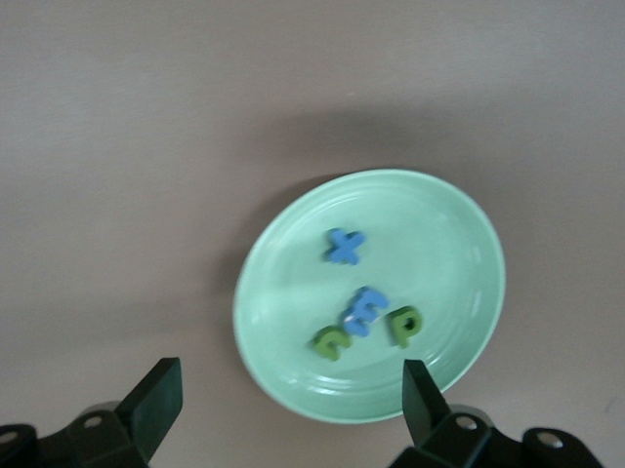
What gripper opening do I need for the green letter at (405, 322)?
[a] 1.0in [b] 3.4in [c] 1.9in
a
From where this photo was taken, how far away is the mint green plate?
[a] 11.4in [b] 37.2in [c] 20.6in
a
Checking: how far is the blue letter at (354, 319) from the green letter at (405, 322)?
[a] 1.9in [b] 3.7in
a
